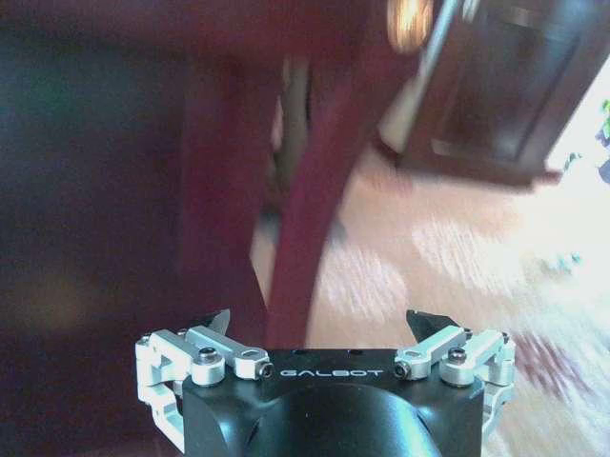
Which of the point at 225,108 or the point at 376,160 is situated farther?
the point at 376,160

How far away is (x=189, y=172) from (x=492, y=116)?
171.6cm

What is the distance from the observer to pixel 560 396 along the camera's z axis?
95.9 centimetres

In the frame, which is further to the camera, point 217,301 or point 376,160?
point 376,160

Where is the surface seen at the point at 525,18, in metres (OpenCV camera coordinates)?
(0.998, -0.944, 1.639)

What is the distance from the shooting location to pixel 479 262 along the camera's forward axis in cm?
142.4

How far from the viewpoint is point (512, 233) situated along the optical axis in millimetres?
1703

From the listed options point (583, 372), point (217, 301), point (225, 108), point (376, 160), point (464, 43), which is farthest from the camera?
point (376, 160)

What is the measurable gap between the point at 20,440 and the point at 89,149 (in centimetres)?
45.8

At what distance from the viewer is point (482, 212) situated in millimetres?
1820

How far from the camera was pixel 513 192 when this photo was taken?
2.156 meters

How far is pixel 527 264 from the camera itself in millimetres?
1499

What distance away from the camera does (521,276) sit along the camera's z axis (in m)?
1.410

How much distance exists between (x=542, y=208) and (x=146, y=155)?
210.8cm

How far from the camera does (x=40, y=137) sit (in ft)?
1.881

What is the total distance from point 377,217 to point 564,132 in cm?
129.4

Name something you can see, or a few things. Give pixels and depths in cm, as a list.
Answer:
- table leg (315, 189): 46.4 cm

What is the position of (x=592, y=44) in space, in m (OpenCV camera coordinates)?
(1.369, -0.878, 1.740)
